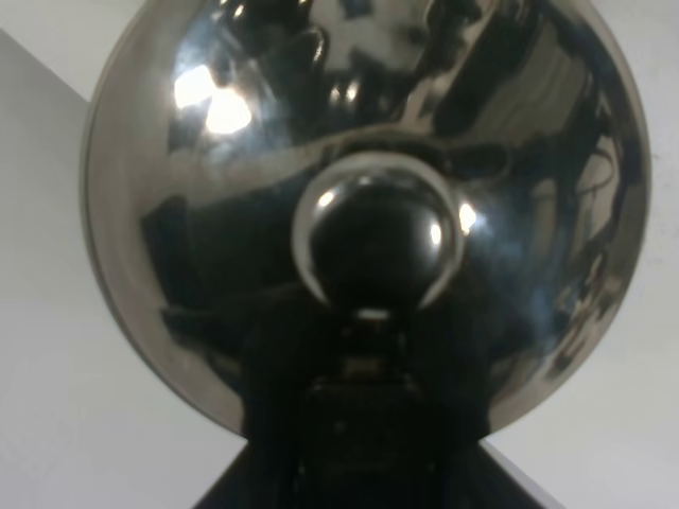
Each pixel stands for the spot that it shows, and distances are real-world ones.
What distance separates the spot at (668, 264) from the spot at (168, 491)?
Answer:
Just about 0.292m.
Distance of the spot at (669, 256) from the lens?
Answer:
The camera is 0.290m from the spot at (669, 256).
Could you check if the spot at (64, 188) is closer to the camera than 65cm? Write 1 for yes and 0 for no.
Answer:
1
